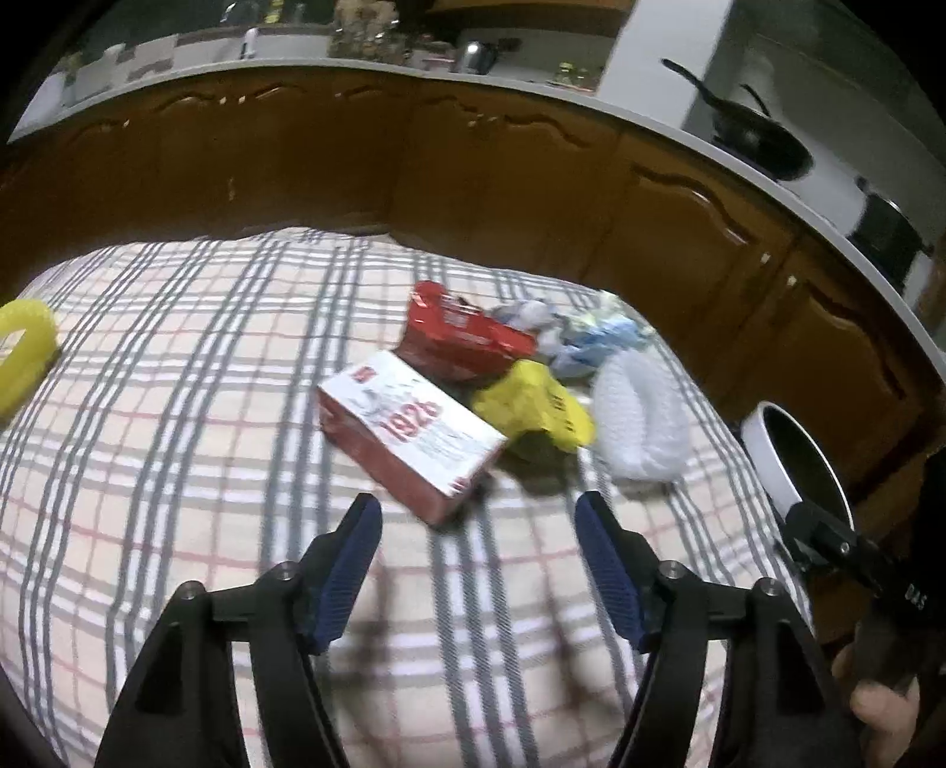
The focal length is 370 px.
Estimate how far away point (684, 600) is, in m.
0.062
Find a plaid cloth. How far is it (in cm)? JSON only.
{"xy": [169, 454], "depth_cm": 14.5}
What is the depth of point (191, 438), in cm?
15.6
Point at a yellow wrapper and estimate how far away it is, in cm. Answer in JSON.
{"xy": [527, 401], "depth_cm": 19.1}
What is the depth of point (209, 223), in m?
0.892
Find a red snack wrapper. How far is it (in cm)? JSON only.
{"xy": [451, 342], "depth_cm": 21.4}
